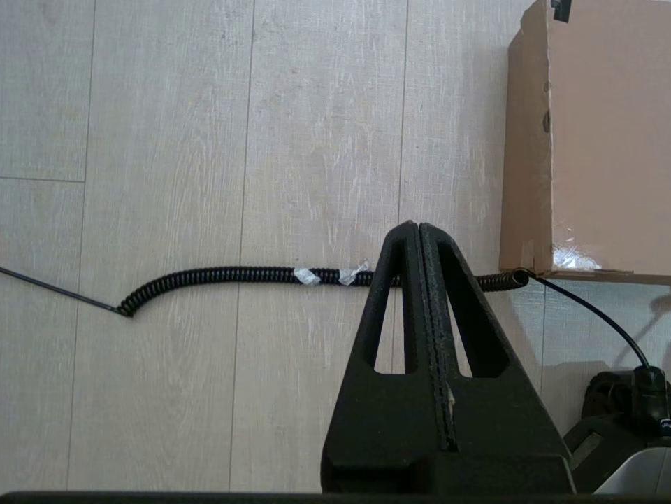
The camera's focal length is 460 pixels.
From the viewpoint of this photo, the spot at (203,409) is 62.2 cm away.
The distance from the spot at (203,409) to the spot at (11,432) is 25.0 cm.
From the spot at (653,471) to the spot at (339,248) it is 41.7 cm.
